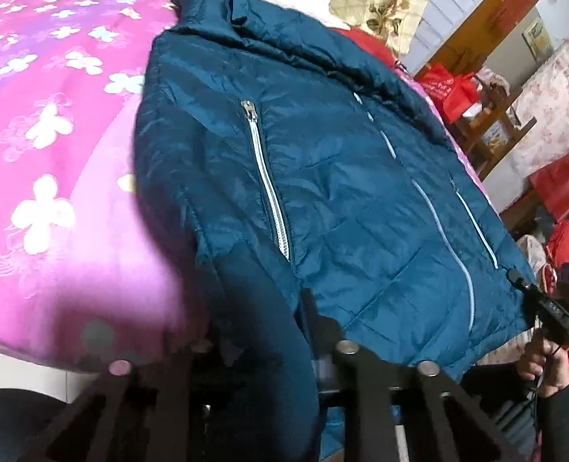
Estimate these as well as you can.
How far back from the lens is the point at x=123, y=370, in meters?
approx. 0.061 m
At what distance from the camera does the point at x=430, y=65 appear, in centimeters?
approx. 118.6 cm
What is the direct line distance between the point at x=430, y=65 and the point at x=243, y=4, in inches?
approx. 57.3 in
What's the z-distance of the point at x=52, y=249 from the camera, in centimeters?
approx. 9.6 cm
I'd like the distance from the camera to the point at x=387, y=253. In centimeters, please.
approx. 17.7 cm
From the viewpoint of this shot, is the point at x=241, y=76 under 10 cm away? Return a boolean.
false
